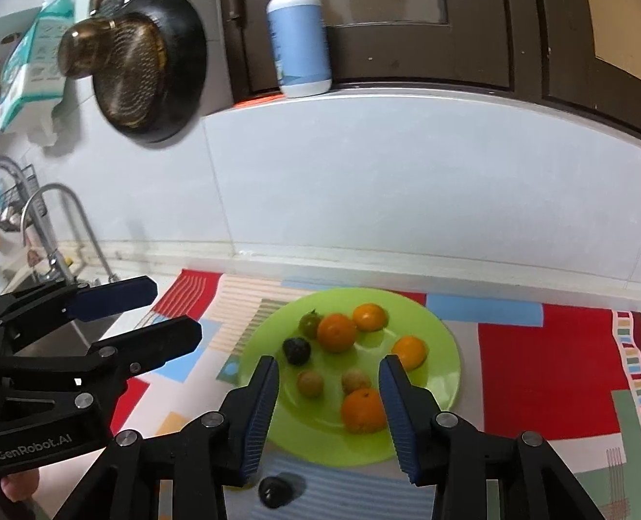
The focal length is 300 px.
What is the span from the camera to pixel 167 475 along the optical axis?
5.9 centimetres

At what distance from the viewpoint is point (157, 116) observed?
30.0 centimetres

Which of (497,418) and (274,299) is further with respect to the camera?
(274,299)

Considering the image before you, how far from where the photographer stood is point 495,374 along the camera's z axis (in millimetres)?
251

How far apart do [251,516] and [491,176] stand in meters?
0.385

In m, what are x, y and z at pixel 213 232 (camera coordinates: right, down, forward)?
(-0.158, -0.042, 0.423)

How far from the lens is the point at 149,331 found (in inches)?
4.32

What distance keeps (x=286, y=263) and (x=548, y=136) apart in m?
0.350

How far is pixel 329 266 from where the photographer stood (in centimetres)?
37.6

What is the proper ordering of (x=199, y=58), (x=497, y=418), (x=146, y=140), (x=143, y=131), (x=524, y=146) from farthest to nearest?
(x=146, y=140), (x=143, y=131), (x=199, y=58), (x=524, y=146), (x=497, y=418)

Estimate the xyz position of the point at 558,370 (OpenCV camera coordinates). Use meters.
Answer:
(0.259, 0.115, 0.232)

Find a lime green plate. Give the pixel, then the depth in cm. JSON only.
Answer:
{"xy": [441, 338], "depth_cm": 28.2}

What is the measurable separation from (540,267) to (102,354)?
41.4 cm

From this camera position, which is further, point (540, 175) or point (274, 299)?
point (274, 299)

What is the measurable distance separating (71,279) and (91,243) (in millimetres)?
101

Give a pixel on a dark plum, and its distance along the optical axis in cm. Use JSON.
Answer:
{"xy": [274, 491], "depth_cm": 17.0}

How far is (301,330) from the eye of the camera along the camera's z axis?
0.317 metres

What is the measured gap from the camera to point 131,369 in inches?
3.79

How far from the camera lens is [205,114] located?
0.326 meters

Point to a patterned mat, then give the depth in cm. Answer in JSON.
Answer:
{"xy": [544, 365], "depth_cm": 24.2}
